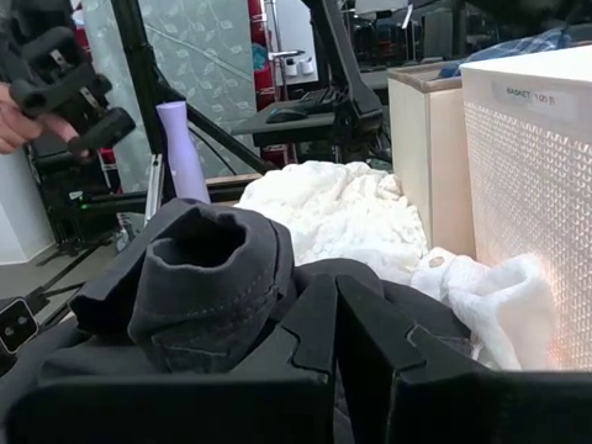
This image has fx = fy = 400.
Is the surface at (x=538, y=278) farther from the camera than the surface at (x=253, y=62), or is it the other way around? The surface at (x=253, y=62).
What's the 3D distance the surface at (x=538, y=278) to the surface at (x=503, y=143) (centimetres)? Approx. 8.8 centimeters.
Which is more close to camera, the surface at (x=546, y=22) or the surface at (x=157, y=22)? The surface at (x=546, y=22).
